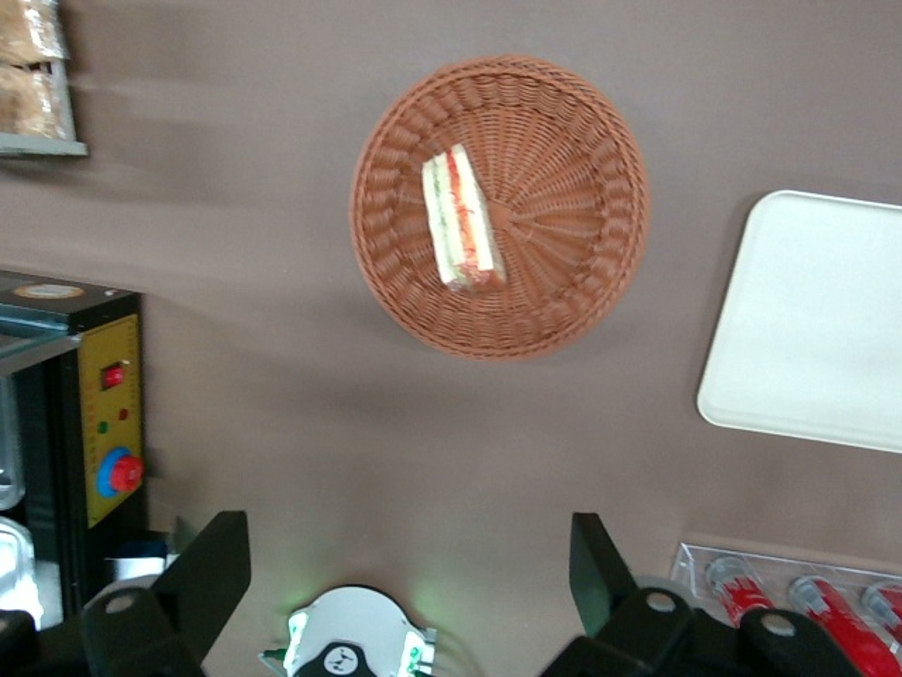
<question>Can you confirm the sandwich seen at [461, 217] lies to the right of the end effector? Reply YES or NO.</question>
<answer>YES</answer>
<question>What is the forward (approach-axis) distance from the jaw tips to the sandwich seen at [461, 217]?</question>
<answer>360 mm forward.</answer>
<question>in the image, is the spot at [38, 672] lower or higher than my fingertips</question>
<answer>Lower.</answer>
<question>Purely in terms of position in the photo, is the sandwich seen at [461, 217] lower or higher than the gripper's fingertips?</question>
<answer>Higher.</answer>
